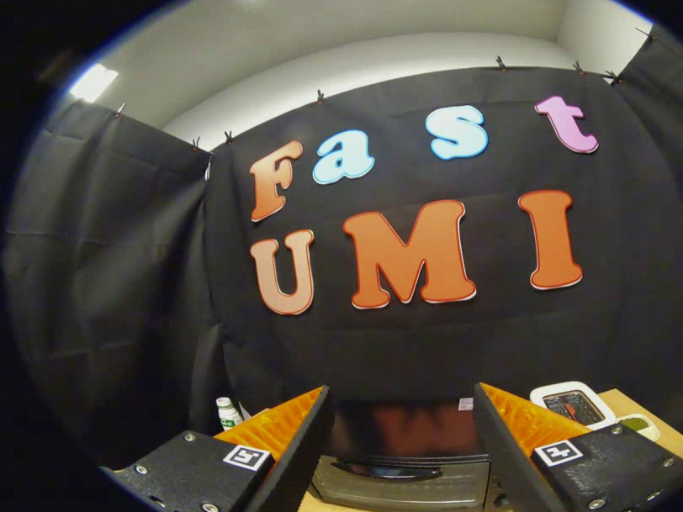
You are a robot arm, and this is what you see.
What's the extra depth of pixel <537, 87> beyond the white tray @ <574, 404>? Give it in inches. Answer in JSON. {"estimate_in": 12.5}
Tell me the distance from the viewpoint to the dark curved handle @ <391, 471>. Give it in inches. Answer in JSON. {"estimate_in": 12.7}
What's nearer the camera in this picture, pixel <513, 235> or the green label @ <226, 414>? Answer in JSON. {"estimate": "green label @ <226, 414>"}
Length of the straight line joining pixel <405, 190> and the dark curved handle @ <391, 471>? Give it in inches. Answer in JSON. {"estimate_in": 29.6}
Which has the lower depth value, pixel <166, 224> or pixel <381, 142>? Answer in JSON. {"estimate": "pixel <381, 142>"}
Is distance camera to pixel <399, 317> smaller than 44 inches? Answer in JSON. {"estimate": true}
